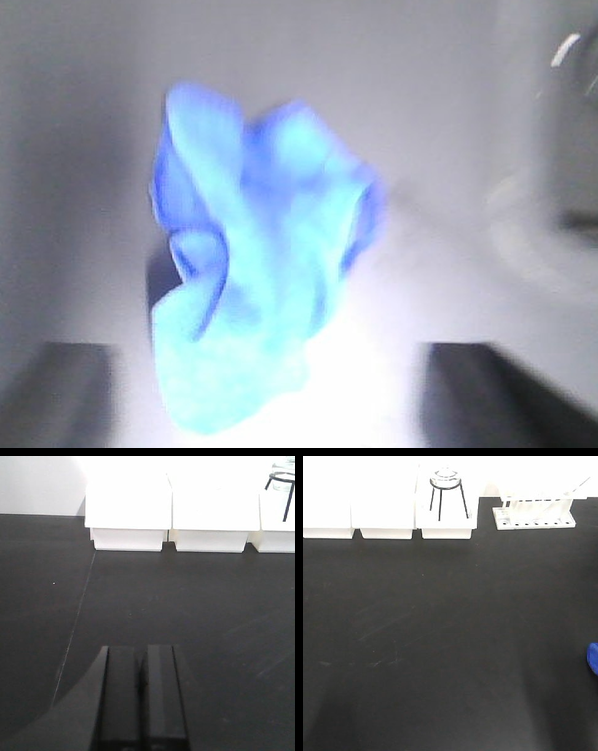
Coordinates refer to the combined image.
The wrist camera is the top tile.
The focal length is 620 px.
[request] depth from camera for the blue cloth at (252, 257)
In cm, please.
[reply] About 27.6 cm.
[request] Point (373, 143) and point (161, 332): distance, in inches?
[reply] It comes to 5.3 in.
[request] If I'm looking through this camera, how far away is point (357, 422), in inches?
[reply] Close to 11.9 in.
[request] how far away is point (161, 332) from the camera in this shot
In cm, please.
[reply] The depth is 25.9 cm.
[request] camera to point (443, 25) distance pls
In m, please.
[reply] Roughly 0.311 m from the viewpoint.
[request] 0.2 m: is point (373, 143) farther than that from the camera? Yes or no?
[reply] Yes
